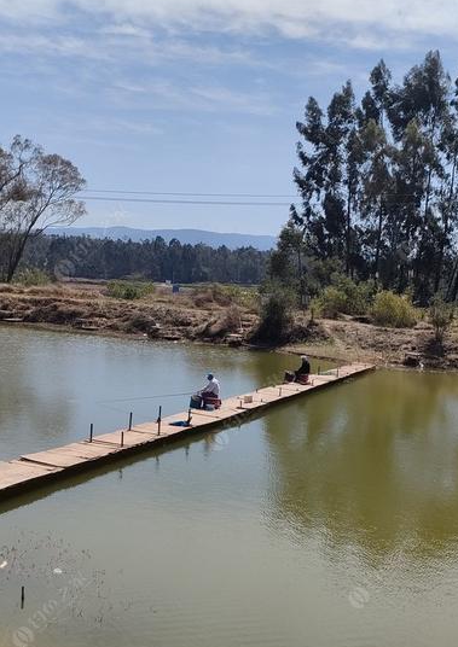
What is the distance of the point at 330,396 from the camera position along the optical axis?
1821 centimetres

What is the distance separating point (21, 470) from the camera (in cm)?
1007

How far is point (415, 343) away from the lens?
84.5 ft

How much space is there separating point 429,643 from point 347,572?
1435mm

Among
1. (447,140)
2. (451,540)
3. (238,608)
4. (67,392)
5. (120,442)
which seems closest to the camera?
(238,608)

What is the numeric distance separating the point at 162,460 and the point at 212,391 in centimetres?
348

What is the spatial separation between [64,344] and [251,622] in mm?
19284

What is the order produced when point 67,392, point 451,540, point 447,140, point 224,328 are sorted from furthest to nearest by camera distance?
point 447,140, point 224,328, point 67,392, point 451,540

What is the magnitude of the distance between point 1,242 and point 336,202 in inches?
732

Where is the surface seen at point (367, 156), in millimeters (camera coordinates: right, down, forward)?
(6687, -8053, 35682)

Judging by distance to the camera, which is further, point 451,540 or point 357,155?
point 357,155

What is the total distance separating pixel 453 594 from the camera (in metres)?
7.69

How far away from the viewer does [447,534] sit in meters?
9.48

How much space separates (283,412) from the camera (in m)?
16.2

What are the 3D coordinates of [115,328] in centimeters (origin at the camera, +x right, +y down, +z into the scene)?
(-447, 21, 2959)

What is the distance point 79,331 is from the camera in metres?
29.3

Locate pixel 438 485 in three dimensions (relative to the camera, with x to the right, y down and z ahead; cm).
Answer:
(321, 249, 1152)

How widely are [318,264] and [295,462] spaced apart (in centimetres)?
2390

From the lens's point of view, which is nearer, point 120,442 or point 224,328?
point 120,442

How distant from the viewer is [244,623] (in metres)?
6.73

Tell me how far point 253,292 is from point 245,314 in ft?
14.7

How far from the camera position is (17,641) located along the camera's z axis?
6178 millimetres

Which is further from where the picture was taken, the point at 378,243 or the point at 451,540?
the point at 378,243
